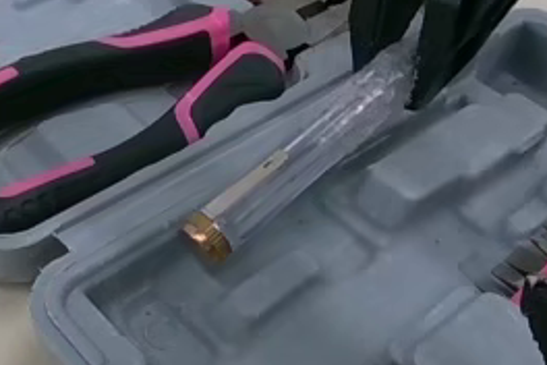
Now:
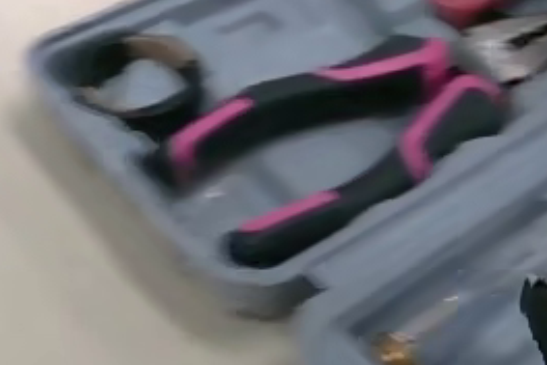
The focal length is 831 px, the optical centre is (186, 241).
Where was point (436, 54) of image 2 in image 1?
[219, 22]
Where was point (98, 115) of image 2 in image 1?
out of view
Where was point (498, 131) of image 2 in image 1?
[278, 96]
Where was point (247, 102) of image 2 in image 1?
[13, 72]
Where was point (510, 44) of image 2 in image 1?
[302, 12]
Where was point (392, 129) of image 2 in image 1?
[175, 96]
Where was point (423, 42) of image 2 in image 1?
[209, 10]
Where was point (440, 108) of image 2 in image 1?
[216, 74]
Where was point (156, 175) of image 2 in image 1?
out of view
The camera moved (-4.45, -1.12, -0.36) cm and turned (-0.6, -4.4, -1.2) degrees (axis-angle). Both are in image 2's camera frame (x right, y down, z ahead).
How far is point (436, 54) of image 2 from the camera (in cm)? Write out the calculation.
Match in image 1: (219, 22)
Lens distortion: small
With the camera's turn undone = (219, 22) rotated by (0.6, 4.4, 1.2) degrees = (288, 13)
Disparity in x = 288 - 436 = -148 px
Pixels from centre = 288 - 186 = 102 px
Depth = (focal length * move right - pixels from centre * move ahead) / disparity = (831 * (-4.45) - 102 * (-0.36)) / (-148) = (-3697.95 - (-36.72)) / (-148) = -3661.23 / (-148) = 24.7 cm
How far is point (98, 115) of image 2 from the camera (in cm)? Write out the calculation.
Match in image 1: out of view, so can't triangulate
Estimated depth ≈ 24.8 cm
